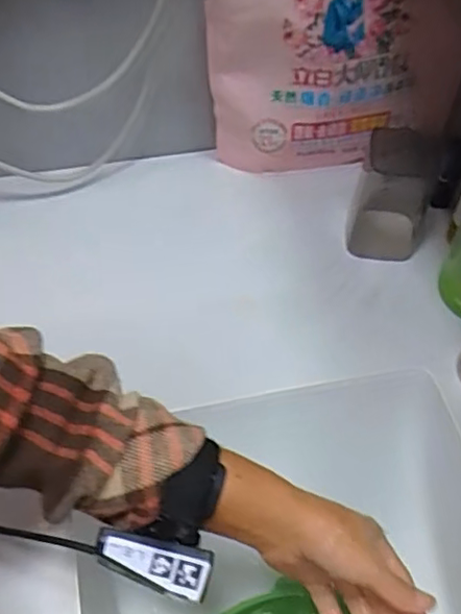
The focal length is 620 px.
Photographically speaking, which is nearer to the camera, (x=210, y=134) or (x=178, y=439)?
(x=178, y=439)

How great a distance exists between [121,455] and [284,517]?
0.356 ft

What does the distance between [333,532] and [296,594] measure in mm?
123

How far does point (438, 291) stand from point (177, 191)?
0.27 metres

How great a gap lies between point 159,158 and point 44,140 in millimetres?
124

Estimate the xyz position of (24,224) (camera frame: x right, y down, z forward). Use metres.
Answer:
(-0.202, -0.078, 0.636)

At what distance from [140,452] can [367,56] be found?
1.372ft

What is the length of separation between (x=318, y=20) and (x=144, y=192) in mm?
223

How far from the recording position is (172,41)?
1.848ft

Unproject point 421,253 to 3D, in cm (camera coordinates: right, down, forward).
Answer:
(17.9, -4.8, 58.9)

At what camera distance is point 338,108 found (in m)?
0.61

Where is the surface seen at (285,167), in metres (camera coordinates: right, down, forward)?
(0.057, -0.141, 0.664)

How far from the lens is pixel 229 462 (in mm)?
369

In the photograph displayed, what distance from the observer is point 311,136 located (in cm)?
62.8

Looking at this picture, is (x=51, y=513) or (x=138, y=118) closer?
(x=51, y=513)

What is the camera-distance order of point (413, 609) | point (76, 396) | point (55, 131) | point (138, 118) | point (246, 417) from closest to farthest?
point (76, 396) < point (413, 609) < point (246, 417) < point (55, 131) < point (138, 118)

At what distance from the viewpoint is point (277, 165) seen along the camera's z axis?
2.166ft

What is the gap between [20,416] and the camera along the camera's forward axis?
1.033 ft

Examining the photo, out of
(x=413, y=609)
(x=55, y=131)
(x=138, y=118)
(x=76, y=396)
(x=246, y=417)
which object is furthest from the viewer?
(x=138, y=118)

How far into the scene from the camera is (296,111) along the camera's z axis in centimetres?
60.7

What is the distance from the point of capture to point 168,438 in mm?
349

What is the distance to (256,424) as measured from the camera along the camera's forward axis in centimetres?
50.4

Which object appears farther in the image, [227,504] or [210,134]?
[210,134]
